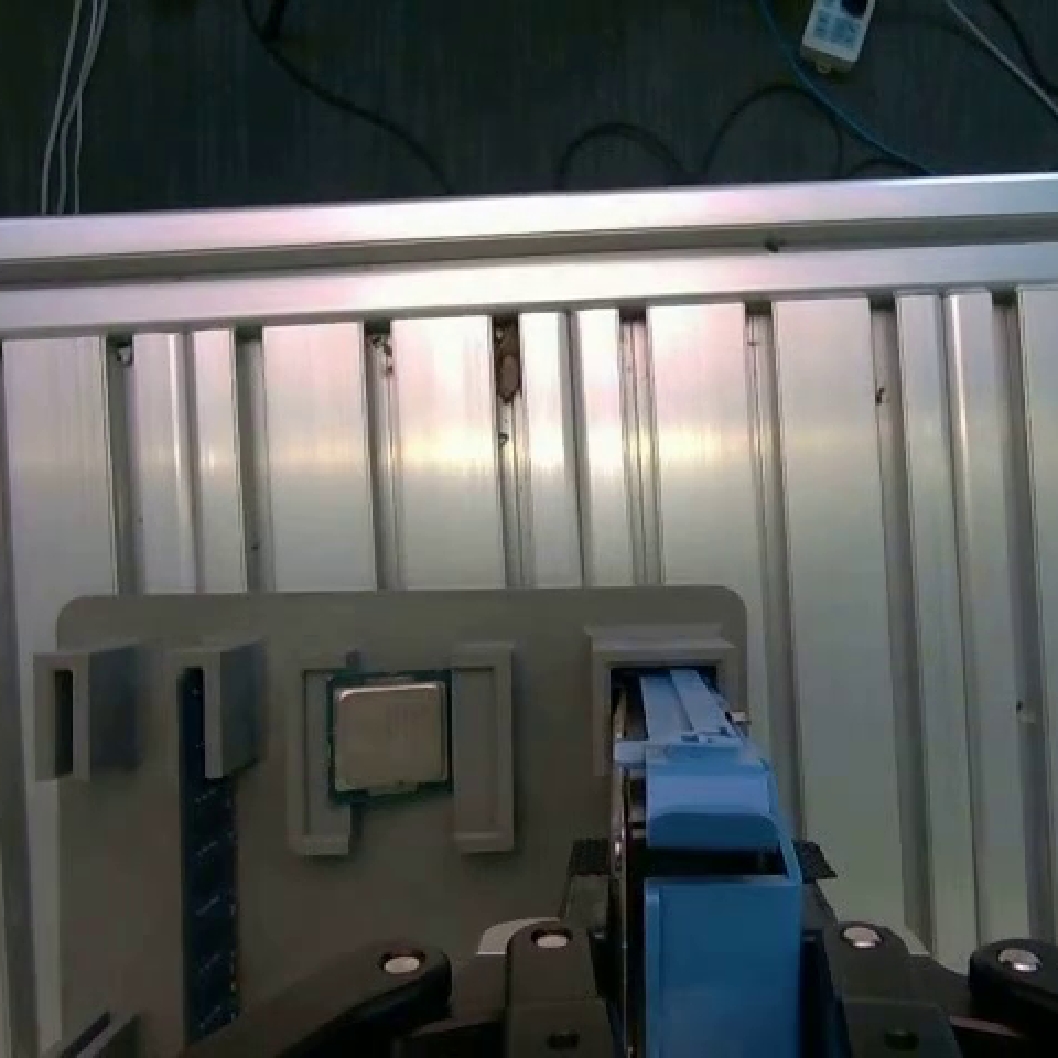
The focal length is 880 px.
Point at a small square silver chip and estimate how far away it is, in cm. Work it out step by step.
Position in the image: (389, 721)
Edge pixels: (334, 738), (447, 735)
Size in pixels = sqrt((447 - 334)^2 + (738 - 735)^2) = 113 px
Physical size ≈ 3.2 cm
Depth = focal length * physical size / size in pixels = 880 * 3.2 / 113 = 24.9 cm
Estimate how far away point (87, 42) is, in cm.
109.7
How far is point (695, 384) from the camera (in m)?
0.28
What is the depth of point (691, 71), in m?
1.12
